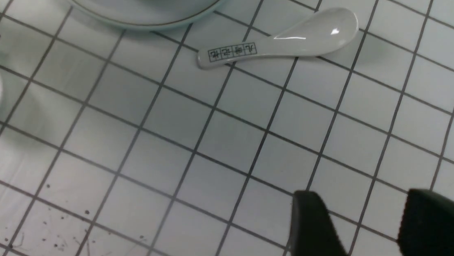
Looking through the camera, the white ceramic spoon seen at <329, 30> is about 31.0 cm away.
